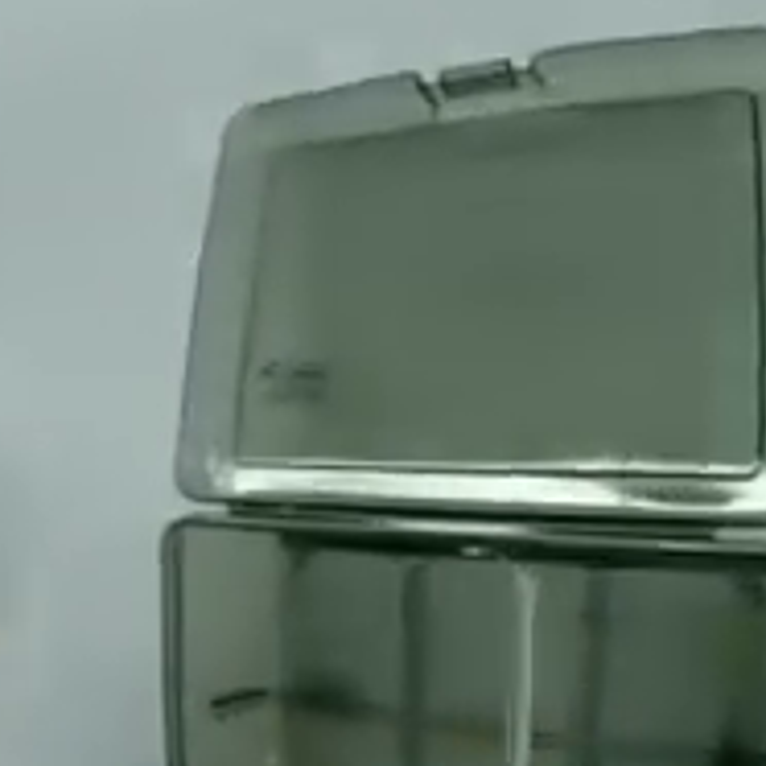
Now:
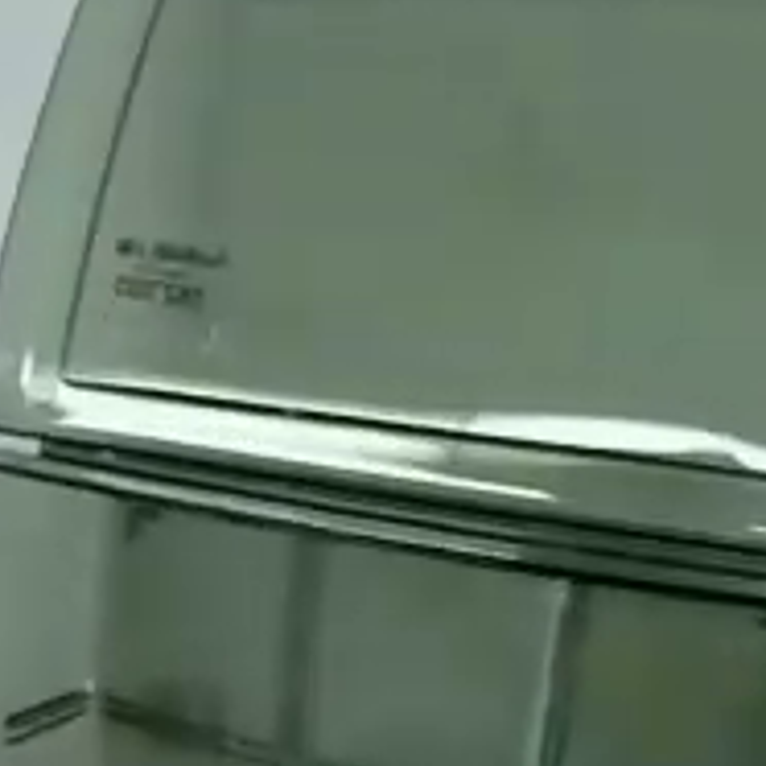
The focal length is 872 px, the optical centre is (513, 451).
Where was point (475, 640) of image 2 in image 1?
[535, 614]
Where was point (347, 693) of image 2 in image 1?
[452, 662]
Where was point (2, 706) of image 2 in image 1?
[207, 698]
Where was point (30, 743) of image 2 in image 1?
[229, 724]
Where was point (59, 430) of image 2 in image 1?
[238, 495]
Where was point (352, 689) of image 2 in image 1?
[454, 659]
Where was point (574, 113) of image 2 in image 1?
[548, 244]
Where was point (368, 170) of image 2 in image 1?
[422, 301]
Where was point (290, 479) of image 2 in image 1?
[396, 513]
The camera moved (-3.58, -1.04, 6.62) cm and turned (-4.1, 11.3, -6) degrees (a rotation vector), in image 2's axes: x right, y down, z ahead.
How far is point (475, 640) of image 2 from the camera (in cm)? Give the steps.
In image 1: (535, 614)
Lens distortion: small
Without the rotation = (535, 614) rotated by (4.1, -11.3, 6) degrees = (348, 545)
Parallax in x = 348 - 475 = -127 px
Pixels from centre = 348 - 513 = -165 px
Depth = (focal length * move right - pixels from centre * move ahead) / parallax = (872 * (-3.58) - (-165) * 6.62) / (-127) = (-3121.76 - (-1092.3)) / (-127) = -2029.46 / (-127) = 16.0 cm
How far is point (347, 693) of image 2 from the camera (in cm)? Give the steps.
In image 1: (452, 662)
Lens distortion: too large to triangulate
Depth by eye ~ 16.5 cm
